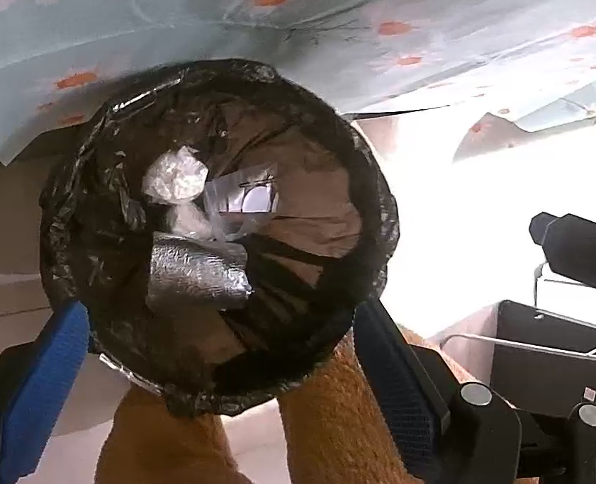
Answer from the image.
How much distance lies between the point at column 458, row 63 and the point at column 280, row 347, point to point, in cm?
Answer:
around 26.0 centimeters
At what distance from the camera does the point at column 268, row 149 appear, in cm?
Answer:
around 37.5 centimeters
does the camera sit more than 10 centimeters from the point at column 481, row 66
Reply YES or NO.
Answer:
YES
